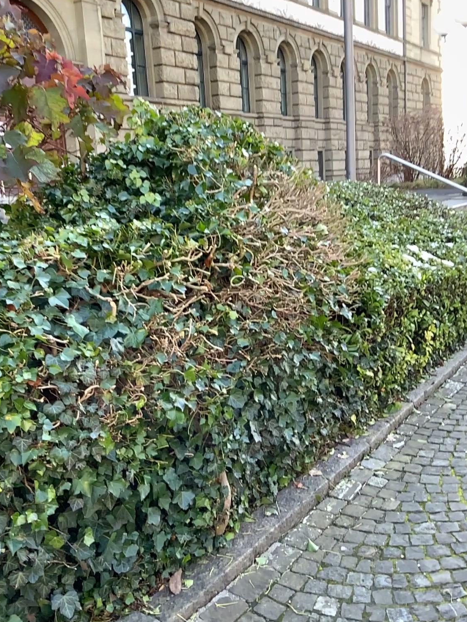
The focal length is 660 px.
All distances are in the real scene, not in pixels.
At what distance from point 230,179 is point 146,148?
1.47 feet

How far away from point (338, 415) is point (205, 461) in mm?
1257

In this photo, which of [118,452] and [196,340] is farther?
[196,340]

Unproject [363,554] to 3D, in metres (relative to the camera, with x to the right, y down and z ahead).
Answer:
(0.55, 1.04, 2.80)

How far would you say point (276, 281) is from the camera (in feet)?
10.5

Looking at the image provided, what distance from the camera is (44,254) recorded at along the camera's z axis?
2.32m

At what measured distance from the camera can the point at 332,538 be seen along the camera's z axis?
9.60 feet

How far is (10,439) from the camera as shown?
1.98m

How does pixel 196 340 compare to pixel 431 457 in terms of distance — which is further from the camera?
pixel 431 457

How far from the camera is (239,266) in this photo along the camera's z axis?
3060 mm

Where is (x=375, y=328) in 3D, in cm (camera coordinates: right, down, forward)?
(94, 11, 431)

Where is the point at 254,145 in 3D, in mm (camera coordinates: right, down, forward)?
(136, -1038, 4104)

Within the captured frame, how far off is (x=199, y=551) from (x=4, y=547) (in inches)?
37.4

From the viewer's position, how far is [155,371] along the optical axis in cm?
247

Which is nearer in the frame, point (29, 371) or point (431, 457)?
point (29, 371)

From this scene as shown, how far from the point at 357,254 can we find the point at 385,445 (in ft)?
4.14

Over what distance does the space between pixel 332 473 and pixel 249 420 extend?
76cm

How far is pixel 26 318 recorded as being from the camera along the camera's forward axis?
2.10m

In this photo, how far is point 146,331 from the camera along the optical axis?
245cm

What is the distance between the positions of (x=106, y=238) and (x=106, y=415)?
2.21 feet

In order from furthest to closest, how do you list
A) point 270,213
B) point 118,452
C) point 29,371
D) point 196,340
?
point 270,213
point 196,340
point 118,452
point 29,371

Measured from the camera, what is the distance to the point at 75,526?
7.62 feet

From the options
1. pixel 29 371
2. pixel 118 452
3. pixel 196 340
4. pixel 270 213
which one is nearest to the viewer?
pixel 29 371
